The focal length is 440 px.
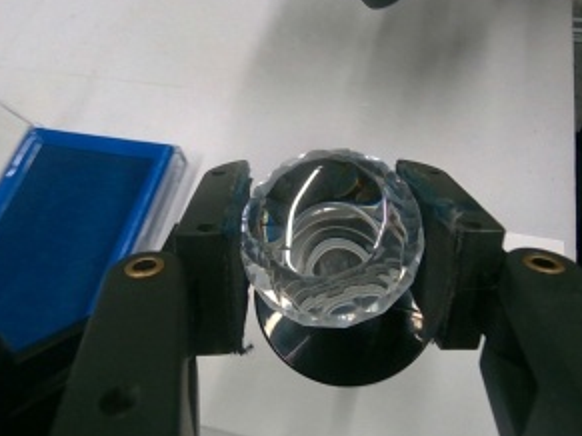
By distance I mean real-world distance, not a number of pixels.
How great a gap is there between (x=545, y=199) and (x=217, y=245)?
0.573ft

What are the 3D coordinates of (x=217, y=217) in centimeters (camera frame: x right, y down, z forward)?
(-1.4, 0.0, 8.5)

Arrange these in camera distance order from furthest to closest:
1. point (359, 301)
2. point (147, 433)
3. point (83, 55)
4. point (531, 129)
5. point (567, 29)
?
point (83, 55) > point (567, 29) > point (531, 129) > point (359, 301) > point (147, 433)

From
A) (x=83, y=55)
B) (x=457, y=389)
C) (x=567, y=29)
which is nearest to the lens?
(x=457, y=389)

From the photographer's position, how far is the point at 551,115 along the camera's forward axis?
0.215 metres

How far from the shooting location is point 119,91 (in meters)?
0.261

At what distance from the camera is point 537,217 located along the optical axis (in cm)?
19.2

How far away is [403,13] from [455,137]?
95 millimetres

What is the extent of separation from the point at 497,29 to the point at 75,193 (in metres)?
0.244

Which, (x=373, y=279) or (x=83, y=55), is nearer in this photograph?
(x=373, y=279)

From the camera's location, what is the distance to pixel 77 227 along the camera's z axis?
204 mm

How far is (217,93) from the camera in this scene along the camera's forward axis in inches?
9.85

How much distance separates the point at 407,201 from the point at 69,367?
0.069m

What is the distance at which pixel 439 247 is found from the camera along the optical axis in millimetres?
86

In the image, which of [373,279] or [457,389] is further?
[457,389]

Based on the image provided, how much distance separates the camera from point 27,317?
18.6 centimetres

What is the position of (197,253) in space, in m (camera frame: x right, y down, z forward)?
(-0.017, 0.006, 0.080)

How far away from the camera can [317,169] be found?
0.092m

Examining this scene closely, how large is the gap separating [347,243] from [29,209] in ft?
0.605

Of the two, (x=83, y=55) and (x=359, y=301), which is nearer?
(x=359, y=301)

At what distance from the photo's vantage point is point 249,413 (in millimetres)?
171

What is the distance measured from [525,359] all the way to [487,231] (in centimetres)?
2.3

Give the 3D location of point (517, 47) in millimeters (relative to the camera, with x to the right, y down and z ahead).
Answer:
(125, -95, 237)
